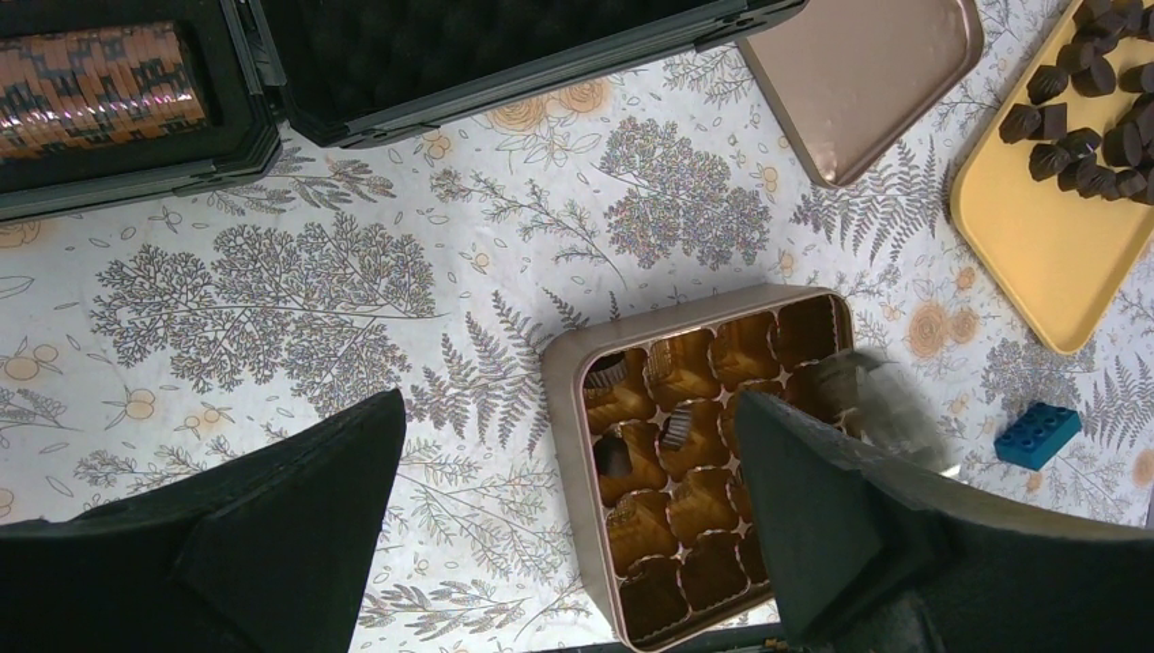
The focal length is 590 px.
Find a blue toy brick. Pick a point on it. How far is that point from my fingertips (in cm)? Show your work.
Where the fingertips would meet: pixel (571, 406), depth ≈ 14.9 cm
Blue toy brick: pixel (1044, 429), depth ≈ 49.4 cm
Ahead = object depth - fingertip depth = 49.4 - 14.9 = 34.5 cm
Right of the fingertips ≈ 39.9 cm
Down from the fingertips ≈ 6.3 cm
Total distance = sqrt(ahead^2 + right^2 + down^2) = sqrt(34.5^2 + 39.9^2 + 6.3^2) = 53.1 cm
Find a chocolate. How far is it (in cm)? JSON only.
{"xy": [1047, 85], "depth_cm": 46.0}
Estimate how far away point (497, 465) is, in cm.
34.6
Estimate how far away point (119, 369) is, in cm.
27.3
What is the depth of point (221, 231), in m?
0.281
